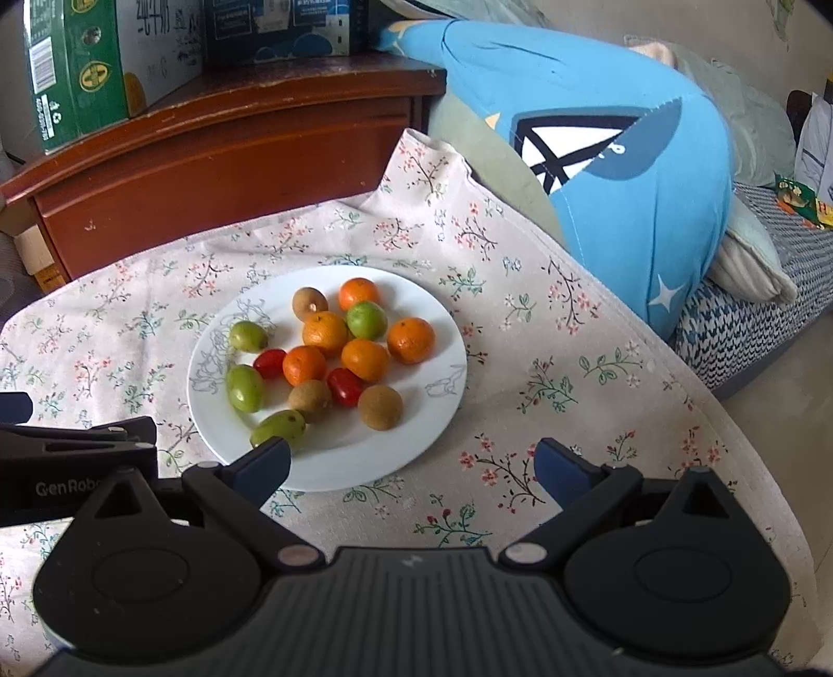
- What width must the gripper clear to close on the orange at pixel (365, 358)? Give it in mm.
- 32 millimetres
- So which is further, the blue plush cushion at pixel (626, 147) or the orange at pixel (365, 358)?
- the orange
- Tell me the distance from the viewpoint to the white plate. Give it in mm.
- 229 millimetres
